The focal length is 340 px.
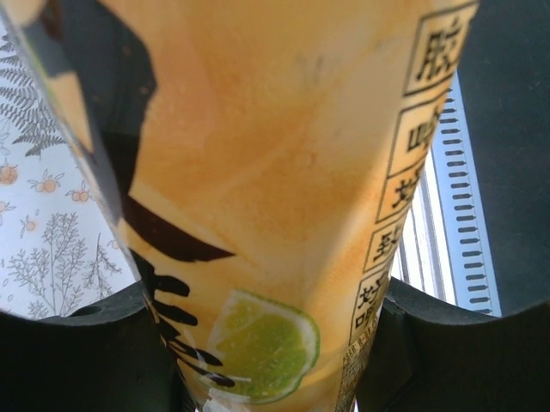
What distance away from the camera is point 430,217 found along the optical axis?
325mm

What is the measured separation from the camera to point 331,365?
0.075 metres

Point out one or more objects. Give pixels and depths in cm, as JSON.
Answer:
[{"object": "lime slice", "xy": [267, 344], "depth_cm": 6.6}]

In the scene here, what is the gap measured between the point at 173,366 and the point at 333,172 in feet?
0.241

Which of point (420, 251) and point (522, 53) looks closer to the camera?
point (420, 251)

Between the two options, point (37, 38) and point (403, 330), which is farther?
point (403, 330)

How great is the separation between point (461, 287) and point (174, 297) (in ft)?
1.073

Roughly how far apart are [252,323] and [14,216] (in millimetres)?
365

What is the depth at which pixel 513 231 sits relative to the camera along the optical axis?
0.323 metres

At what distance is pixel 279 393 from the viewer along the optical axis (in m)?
0.076

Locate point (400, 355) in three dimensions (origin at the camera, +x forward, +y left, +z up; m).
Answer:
(0.073, -0.028, -0.033)

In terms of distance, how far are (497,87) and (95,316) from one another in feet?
1.345

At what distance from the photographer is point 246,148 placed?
0.043m

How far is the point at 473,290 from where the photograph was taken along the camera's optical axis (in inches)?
12.43

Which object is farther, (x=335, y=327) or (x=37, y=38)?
(x=335, y=327)

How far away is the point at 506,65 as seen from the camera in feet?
1.132

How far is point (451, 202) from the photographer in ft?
1.073

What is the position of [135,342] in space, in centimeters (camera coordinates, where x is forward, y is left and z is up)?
(7.0, 2.9, -2.9)
